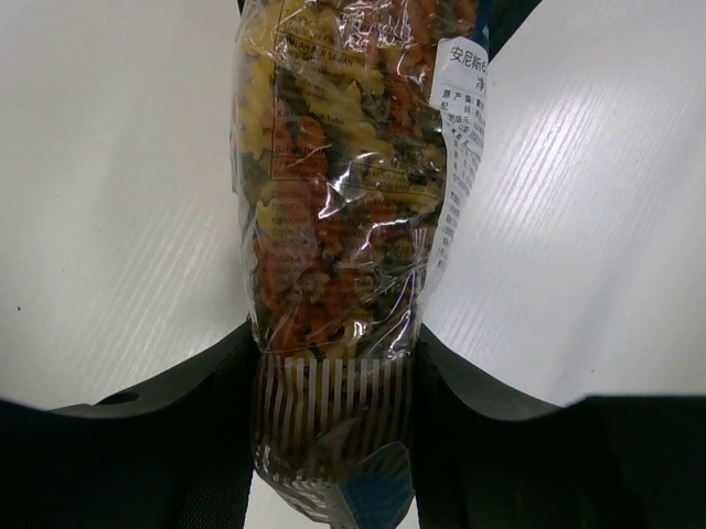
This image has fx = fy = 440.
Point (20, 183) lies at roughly 207 millimeters from the camera.
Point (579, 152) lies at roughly 241 millimeters from the camera.
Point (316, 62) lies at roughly 105 millimeters from the camera.
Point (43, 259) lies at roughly 210 millimeters from the camera.
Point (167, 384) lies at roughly 85 millimeters from the camera.
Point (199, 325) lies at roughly 220 millimeters from the camera.
